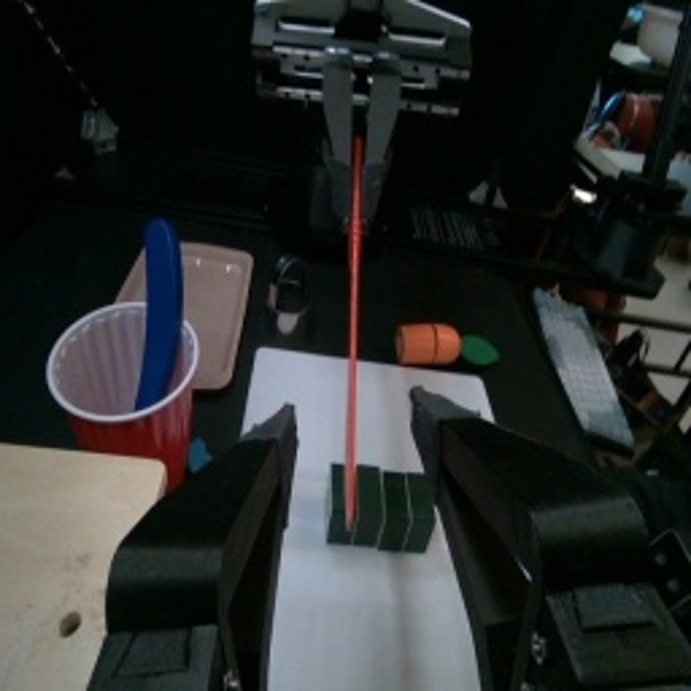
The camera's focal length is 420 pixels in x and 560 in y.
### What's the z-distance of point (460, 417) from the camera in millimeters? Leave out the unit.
118

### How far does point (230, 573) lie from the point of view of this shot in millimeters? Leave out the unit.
77

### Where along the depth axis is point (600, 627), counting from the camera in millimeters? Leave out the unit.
67

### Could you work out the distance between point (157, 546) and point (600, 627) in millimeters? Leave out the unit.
75

